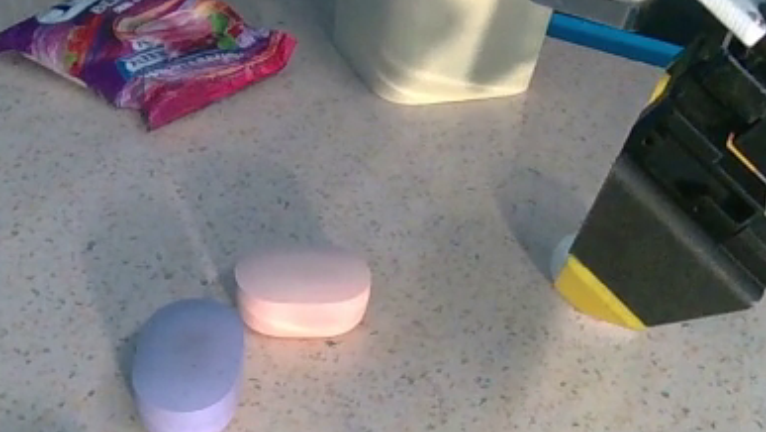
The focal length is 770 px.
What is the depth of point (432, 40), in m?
0.475
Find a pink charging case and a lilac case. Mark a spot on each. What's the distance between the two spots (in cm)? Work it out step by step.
Pink charging case: at (297, 292), depth ≈ 32.2 cm
Lilac case: at (189, 359), depth ≈ 28.8 cm
Gap across the image ≈ 4.6 cm
Depth gap = 32.2 − 28.8 = 3.4 cm
Total distance = √(gap across the image² + depth gap²) = √(4.6² + 3.4²) = 5.7 cm
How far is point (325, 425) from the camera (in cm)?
30.1
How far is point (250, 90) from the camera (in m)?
0.502
